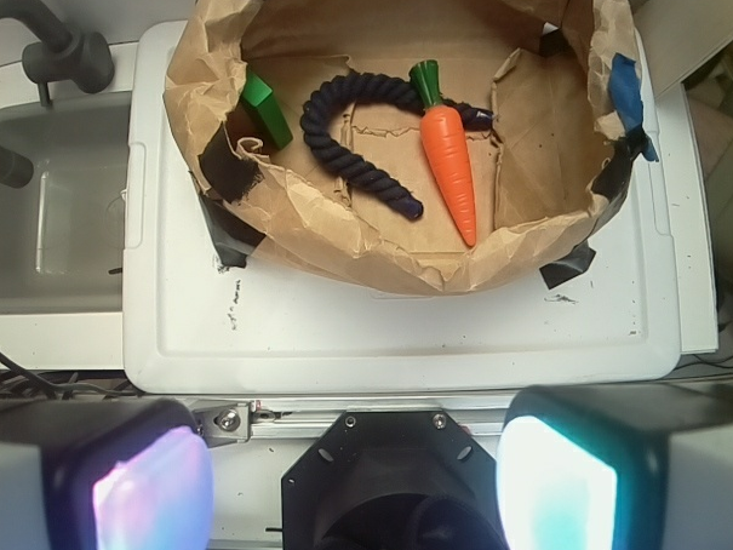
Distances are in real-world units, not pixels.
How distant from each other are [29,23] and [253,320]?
0.259 meters

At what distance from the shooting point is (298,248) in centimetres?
17.2

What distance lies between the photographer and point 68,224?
0.359 meters

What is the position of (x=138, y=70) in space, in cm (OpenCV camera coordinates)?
(-17.8, -16.1, 29.5)

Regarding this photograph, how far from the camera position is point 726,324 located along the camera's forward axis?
29.1cm

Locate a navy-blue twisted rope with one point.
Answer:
(320, 126)

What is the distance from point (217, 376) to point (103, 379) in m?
0.093

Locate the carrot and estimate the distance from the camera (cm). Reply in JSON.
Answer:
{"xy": [450, 162], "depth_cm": 26.3}

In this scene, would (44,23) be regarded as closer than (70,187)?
Yes

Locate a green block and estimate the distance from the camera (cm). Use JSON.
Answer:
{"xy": [264, 108], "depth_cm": 23.7}

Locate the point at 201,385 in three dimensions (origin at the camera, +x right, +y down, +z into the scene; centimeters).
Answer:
(-11.5, 7.7, 26.9)

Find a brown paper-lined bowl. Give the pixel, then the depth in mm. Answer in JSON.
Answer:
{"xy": [372, 247], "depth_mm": 158}

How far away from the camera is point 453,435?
252 millimetres

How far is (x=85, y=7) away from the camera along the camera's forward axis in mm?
275

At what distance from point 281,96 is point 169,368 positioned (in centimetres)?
21.4

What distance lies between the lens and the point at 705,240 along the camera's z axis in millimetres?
296

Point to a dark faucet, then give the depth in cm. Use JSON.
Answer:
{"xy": [46, 55], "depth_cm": 26.8}

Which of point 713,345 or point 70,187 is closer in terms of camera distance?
point 713,345

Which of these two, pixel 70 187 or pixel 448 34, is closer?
pixel 448 34

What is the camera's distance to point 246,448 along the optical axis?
0.274m

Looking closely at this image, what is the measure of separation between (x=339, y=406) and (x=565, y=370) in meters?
0.158

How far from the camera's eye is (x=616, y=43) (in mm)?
195

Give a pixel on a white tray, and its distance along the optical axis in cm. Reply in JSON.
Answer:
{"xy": [395, 337], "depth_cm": 27.8}
